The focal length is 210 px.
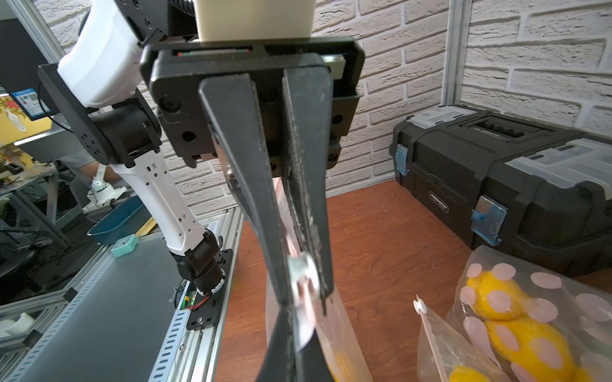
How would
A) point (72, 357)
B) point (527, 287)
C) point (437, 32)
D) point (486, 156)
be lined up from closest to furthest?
point (527, 287)
point (486, 156)
point (72, 357)
point (437, 32)

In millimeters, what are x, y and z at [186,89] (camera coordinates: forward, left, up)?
(83, 42, 35)

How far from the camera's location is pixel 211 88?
80 millimetres

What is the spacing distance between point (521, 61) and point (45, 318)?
132.1cm

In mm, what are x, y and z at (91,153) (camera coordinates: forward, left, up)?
(326, 311, 48)

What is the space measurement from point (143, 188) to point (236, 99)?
35.5 cm

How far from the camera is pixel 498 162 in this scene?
34.4 cm

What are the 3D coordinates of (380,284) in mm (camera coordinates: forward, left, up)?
(419, -166, -177)

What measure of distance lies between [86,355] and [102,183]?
842mm

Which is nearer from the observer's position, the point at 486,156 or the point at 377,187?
the point at 486,156

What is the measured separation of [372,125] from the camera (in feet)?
2.25

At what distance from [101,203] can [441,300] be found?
1391 mm

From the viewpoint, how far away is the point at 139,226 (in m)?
0.82

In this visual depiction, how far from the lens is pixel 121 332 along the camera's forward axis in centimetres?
49.2

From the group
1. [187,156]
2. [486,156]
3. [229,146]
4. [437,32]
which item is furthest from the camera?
[437,32]

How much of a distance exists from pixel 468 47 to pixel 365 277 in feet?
2.02

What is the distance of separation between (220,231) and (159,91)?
2.211 ft

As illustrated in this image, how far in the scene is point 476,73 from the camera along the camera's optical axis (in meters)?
0.56

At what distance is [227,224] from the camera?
2.359 ft

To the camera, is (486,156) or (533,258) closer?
(533,258)

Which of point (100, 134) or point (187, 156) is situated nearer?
point (187, 156)

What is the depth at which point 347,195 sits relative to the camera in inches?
26.20

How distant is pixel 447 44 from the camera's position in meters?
0.59
